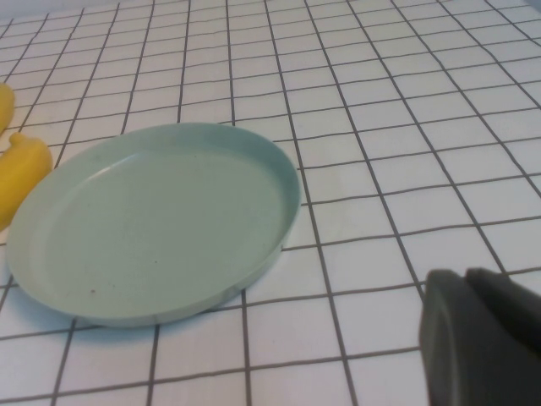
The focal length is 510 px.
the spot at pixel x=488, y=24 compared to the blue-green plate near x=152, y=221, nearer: blue-green plate near x=152, y=221
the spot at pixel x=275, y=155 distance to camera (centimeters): 37
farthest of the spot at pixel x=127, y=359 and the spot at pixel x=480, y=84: spot at pixel x=480, y=84
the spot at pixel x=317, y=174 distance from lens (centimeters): 37
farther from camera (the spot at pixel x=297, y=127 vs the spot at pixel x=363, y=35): spot at pixel x=363, y=35
